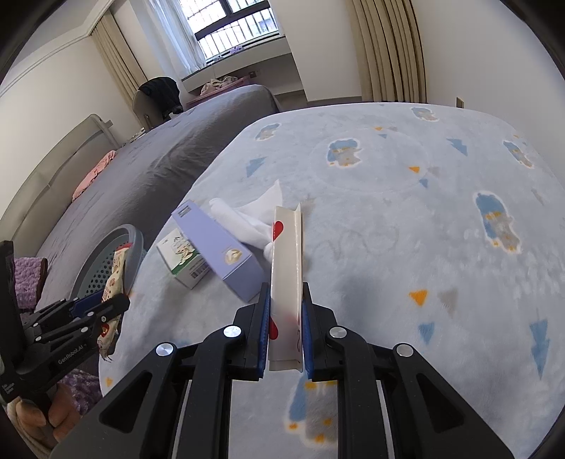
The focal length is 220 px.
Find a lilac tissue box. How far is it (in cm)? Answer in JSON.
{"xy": [226, 255], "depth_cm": 17.3}
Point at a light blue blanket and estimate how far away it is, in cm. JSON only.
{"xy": [434, 214], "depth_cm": 18.4}
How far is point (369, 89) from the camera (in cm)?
131.7
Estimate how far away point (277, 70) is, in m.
1.90
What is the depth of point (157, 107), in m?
1.52
